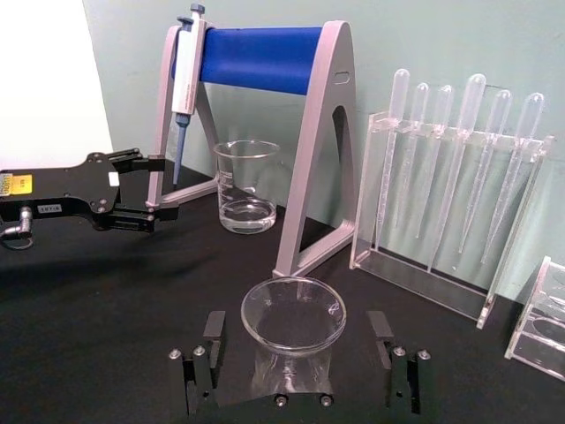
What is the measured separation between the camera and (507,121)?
12.32 inches

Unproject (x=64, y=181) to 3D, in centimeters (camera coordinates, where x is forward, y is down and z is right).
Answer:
(31.7, -2.8, -19.8)

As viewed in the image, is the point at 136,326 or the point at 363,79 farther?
the point at 363,79

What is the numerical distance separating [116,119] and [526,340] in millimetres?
993

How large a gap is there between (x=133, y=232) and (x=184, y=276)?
0.450 feet

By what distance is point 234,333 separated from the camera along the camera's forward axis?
334mm

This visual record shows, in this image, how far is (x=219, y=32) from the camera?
1.436 feet

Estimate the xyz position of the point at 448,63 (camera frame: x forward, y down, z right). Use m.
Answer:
(0.355, -0.154, 0.174)

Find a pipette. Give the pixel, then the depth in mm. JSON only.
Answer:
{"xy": [184, 71], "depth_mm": 451}

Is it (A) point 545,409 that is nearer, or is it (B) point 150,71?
(A) point 545,409

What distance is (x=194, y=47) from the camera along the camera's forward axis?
441mm

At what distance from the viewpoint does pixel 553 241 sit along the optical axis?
0.341m

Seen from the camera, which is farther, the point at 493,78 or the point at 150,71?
the point at 150,71

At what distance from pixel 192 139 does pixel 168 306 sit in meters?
0.435

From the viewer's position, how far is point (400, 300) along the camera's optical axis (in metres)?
0.376

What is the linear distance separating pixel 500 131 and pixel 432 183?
0.325 feet

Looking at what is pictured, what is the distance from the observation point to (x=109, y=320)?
34.6 cm

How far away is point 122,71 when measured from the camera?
835 mm
